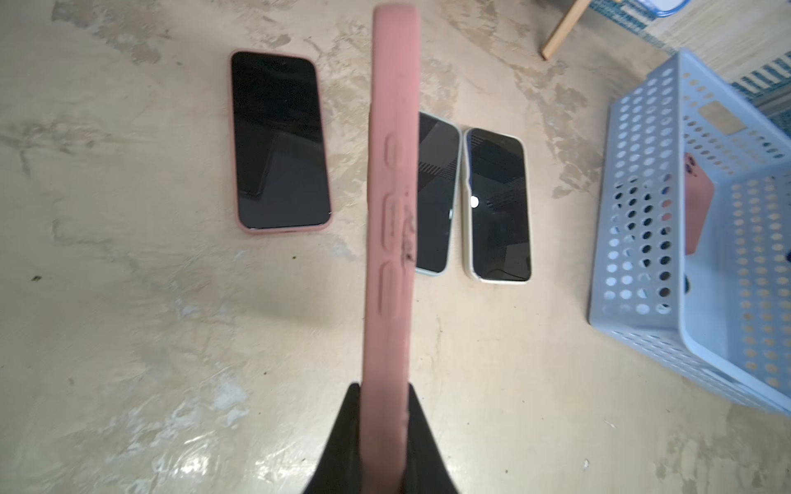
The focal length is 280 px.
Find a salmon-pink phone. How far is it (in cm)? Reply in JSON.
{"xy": [276, 117], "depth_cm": 22.2}
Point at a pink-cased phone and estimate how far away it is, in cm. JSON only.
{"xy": [394, 120], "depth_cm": 6.2}
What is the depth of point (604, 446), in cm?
26.8
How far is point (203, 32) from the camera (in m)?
0.228
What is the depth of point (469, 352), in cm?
24.5
